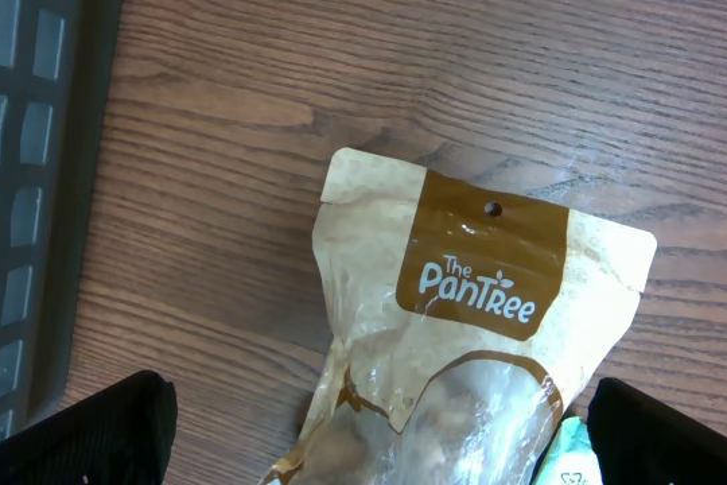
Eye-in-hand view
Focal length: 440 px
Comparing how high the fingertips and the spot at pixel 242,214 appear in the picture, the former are lower.
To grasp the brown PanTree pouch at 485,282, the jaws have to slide right.
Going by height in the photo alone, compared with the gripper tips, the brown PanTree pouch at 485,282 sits higher.
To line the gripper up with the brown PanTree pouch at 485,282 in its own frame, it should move 1.8 in to the right and 0.9 in down.
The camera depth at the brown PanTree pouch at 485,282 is 7.2 in.
